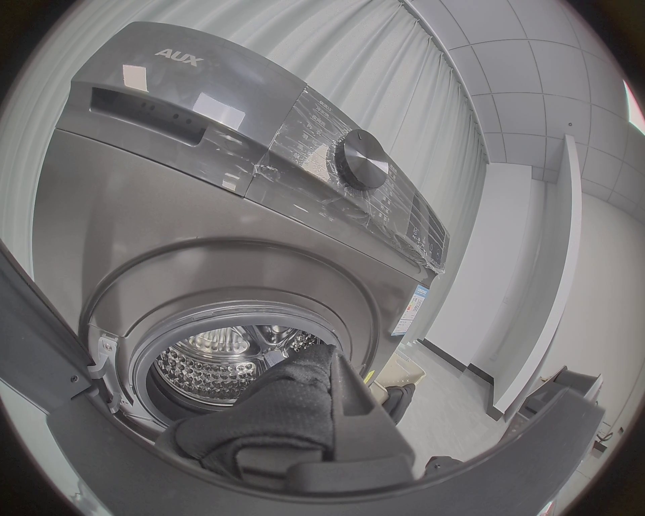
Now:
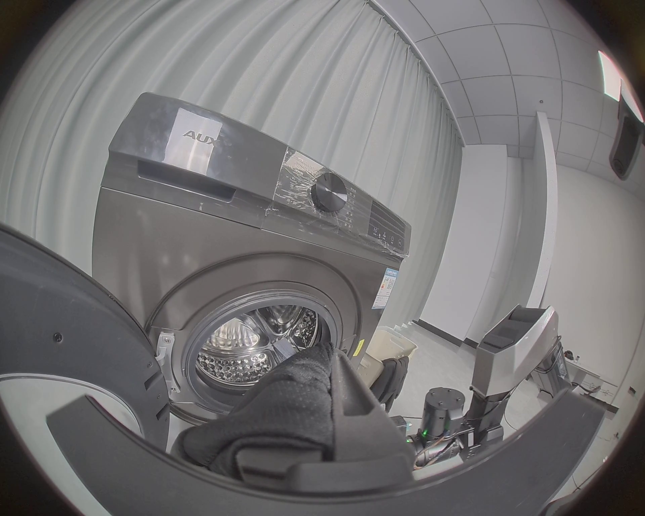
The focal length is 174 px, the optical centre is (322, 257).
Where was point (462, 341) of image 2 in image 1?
[465, 366]
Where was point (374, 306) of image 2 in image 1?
[394, 332]
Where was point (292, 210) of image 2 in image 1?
[300, 174]
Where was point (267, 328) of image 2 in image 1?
[258, 335]
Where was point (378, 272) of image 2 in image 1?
[407, 288]
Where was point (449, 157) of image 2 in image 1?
[474, 172]
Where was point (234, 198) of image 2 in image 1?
[207, 141]
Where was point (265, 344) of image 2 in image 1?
[255, 353]
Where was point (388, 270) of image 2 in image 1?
[419, 288]
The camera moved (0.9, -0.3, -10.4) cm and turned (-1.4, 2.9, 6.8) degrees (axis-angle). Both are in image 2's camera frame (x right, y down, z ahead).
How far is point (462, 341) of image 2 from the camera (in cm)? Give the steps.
Match in image 1: (465, 366)
Lens distortion: too large to triangulate
Estimated depth ≈ 175.7 cm
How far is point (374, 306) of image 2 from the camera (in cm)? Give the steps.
Match in image 1: (394, 332)
Lens distortion: too large to triangulate
Estimated depth ≈ 42.4 cm
